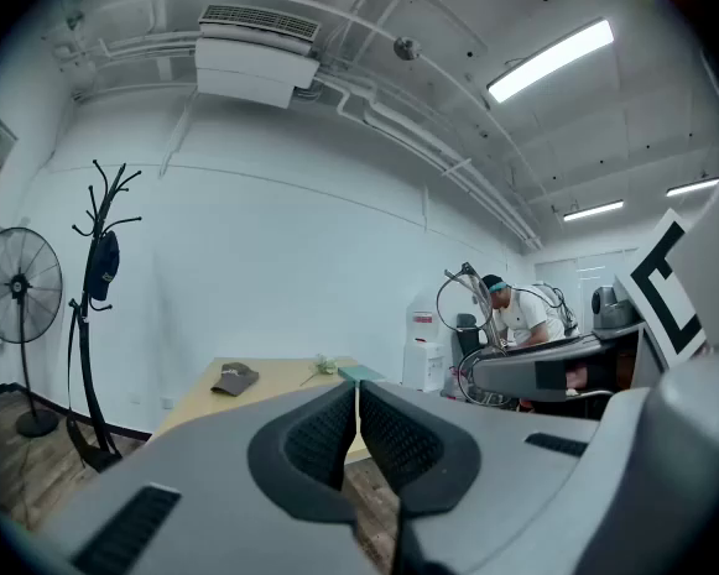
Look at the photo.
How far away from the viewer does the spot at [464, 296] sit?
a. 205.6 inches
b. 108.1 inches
b
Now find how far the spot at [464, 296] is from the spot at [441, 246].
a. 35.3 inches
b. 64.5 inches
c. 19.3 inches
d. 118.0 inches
a
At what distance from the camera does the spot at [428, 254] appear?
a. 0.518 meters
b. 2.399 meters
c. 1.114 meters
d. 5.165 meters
b
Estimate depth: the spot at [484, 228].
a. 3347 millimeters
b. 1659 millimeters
a
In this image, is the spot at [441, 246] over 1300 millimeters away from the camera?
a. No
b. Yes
b
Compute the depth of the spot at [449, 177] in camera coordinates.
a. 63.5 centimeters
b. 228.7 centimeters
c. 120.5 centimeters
b
